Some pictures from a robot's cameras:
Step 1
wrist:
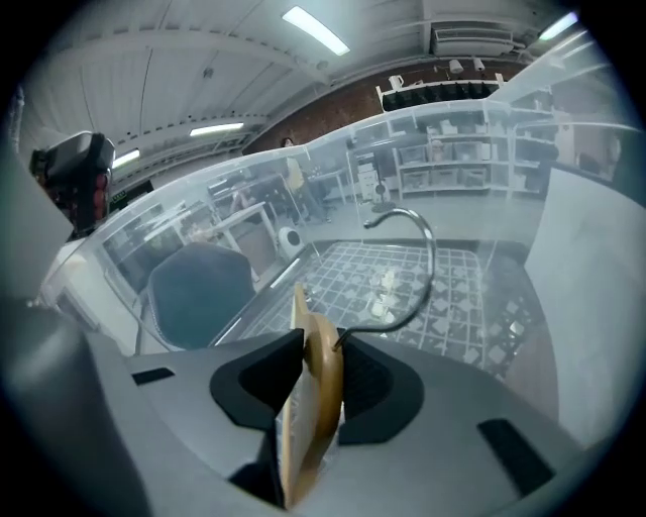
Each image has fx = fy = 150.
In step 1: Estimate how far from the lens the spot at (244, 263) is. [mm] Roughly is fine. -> 311mm
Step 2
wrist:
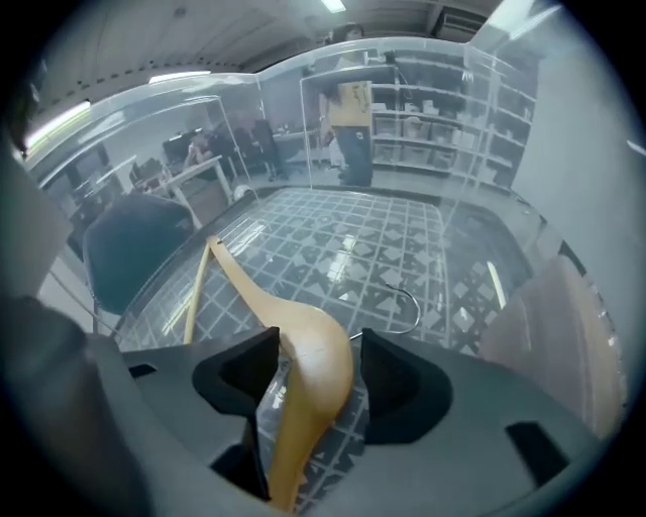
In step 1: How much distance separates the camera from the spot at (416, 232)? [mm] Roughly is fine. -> 320mm
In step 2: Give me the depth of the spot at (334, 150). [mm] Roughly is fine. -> 278mm
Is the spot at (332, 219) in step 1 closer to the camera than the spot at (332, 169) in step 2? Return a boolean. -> false
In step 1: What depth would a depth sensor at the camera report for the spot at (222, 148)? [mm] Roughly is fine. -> 3432mm
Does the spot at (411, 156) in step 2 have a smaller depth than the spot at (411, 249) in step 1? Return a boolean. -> true
